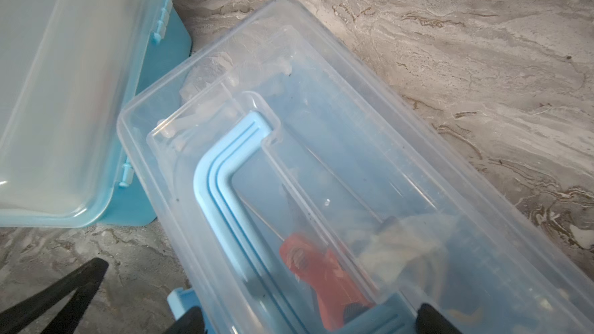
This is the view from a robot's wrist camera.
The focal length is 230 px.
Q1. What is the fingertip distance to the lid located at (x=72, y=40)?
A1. Around 10.5 inches, I'd say.

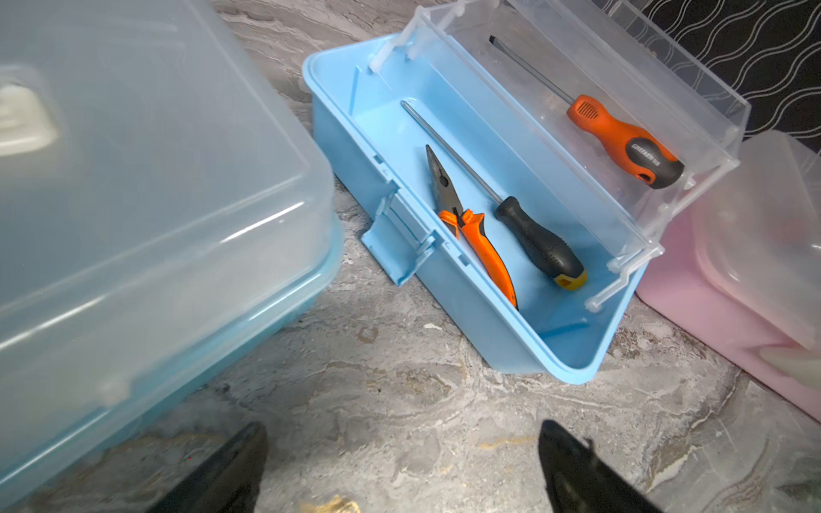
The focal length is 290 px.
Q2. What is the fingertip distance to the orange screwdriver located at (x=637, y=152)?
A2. Around 9.5 inches, I'd say.

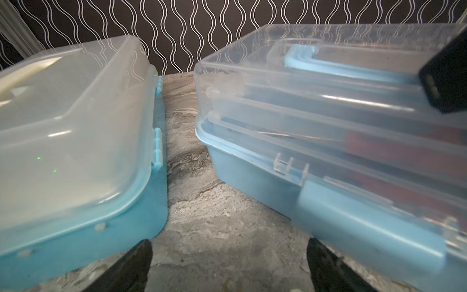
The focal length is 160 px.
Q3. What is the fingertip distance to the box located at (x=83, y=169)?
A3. Around 3.6 inches, I'd say.

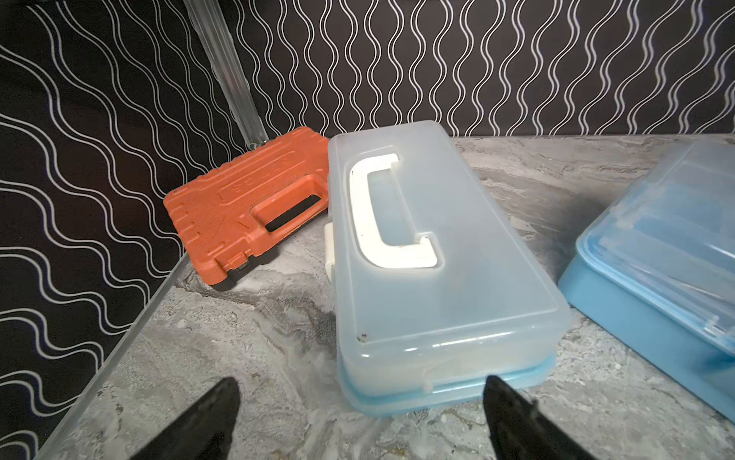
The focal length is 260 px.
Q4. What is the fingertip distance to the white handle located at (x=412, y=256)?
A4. Around 4.3 inches, I'd say.

